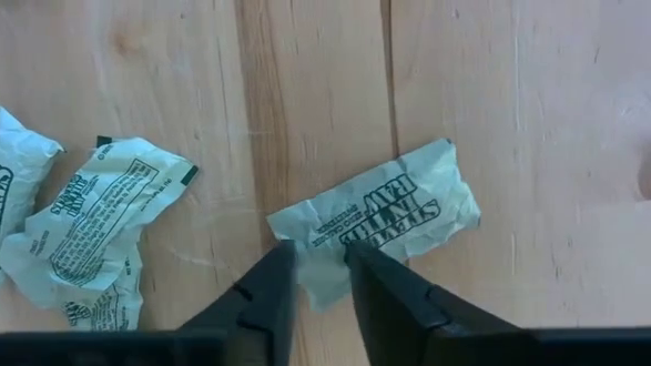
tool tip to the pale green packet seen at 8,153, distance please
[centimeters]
around 9.5 centimeters
